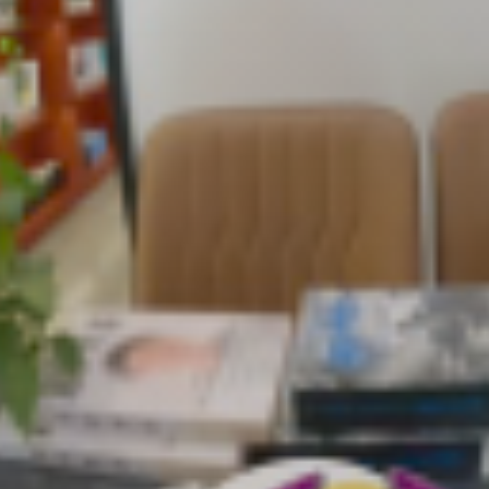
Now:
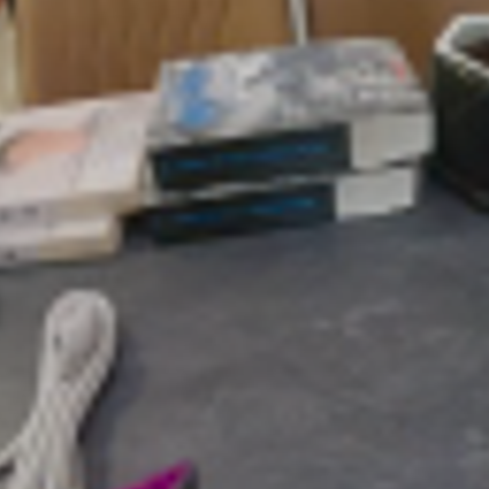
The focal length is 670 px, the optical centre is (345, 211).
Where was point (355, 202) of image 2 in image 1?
out of view
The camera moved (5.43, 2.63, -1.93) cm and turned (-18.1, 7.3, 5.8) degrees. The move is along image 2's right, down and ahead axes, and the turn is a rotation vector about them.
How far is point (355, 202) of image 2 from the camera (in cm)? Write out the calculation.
Match in image 1: out of view, so can't triangulate
Estimated depth: about 51.6 cm
